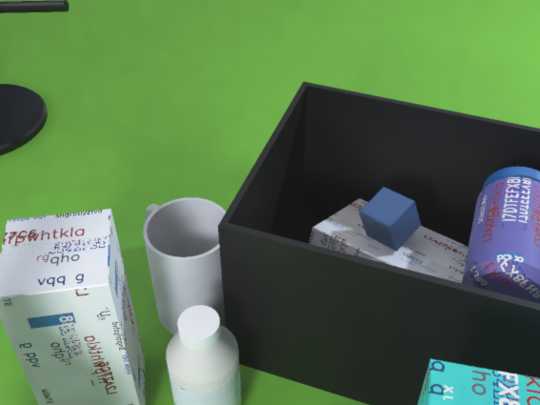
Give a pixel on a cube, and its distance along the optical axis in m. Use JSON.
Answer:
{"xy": [390, 218], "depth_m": 0.540}

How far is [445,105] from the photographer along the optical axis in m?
0.88

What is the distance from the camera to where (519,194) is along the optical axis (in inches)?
20.03

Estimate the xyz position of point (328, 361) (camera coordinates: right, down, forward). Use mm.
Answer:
(47, 129, 539)

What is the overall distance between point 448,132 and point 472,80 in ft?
1.22

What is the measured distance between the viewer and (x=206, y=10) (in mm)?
1072

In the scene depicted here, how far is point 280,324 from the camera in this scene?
52.8 cm

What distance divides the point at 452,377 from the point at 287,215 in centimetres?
33.4

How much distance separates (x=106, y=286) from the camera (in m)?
0.42

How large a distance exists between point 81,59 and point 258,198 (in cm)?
53.7

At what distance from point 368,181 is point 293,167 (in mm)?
80

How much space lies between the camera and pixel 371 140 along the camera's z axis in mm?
622

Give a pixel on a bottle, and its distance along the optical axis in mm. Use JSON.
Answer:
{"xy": [205, 374], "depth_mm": 481}

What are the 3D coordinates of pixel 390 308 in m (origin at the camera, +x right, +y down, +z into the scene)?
(0.085, 0.075, 0.469)

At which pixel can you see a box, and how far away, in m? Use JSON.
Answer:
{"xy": [73, 323], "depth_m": 0.439}

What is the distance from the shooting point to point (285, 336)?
0.54m

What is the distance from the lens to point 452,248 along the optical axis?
1.934ft
